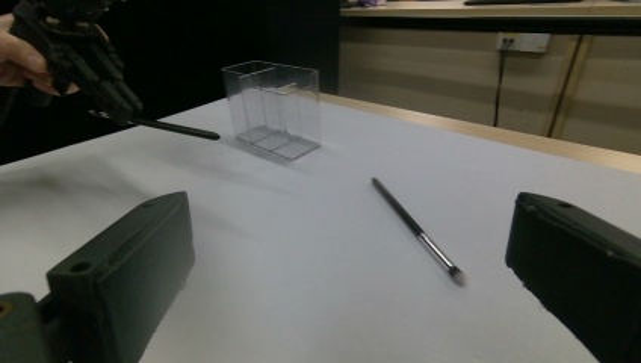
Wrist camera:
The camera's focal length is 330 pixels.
Question: Tell me: point (404, 127) or point (89, 183), which is nearer the camera?
Answer: Point (89, 183)

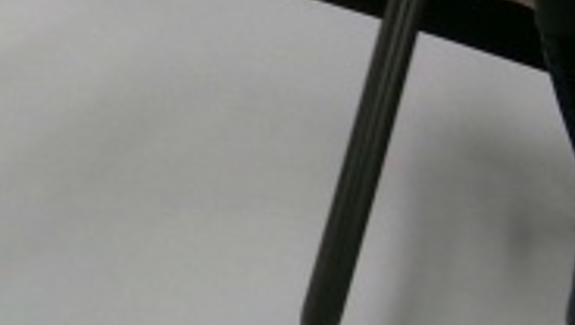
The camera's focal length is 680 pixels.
Question: Tell me: point (126, 7) or point (464, 154), which is nearer the camera?
Answer: Point (464, 154)

